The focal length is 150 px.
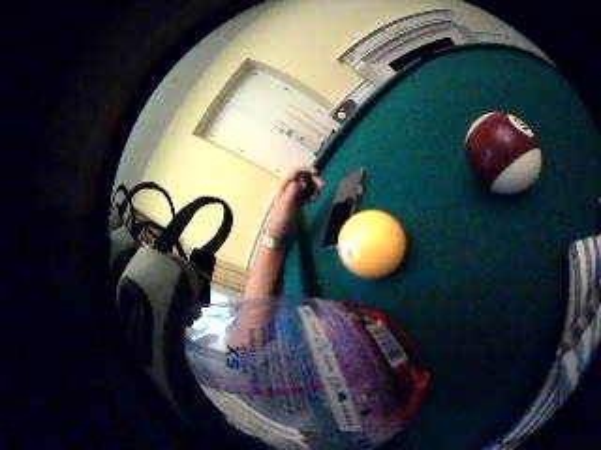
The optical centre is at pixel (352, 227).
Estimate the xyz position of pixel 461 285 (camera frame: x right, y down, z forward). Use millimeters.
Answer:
(82, 45, 92)

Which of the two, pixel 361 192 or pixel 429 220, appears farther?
pixel 361 192

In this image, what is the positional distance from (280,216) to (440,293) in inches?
10.22

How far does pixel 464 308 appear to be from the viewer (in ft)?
0.267

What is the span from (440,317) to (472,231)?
7.4 centimetres

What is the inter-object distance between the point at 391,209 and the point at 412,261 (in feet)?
0.246

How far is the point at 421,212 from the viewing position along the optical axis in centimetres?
15.0

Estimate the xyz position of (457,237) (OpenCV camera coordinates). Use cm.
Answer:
(8.8, 0.9, 11.0)

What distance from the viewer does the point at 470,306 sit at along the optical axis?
0.079 metres

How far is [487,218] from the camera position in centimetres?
9.3

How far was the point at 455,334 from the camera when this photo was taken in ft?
0.251

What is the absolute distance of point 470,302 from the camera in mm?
80

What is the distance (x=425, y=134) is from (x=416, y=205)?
0.430 ft

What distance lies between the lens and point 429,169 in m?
0.163

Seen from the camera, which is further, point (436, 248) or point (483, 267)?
point (436, 248)

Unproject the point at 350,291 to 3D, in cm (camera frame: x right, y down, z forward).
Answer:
(-0.3, 8.1, 18.1)

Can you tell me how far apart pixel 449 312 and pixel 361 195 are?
0.205m

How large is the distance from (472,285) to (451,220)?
0.199 feet

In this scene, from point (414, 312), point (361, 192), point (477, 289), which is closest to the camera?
point (477, 289)

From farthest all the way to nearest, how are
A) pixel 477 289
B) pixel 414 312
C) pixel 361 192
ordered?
pixel 361 192 → pixel 414 312 → pixel 477 289

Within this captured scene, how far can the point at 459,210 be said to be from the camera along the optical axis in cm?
11.7

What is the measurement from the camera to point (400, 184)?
0.192 m

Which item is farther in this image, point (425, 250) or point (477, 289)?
point (425, 250)
